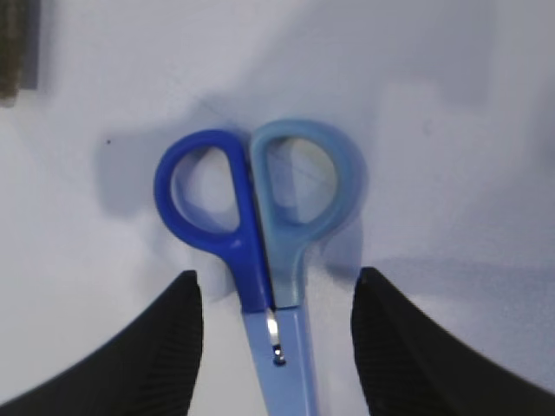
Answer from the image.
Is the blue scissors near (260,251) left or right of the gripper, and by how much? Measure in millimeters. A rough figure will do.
Just about 4 mm left.

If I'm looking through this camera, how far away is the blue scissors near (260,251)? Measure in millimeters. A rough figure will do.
The depth is 120 mm.

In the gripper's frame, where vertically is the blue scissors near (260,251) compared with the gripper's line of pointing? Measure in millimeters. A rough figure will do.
You need 8 mm up.

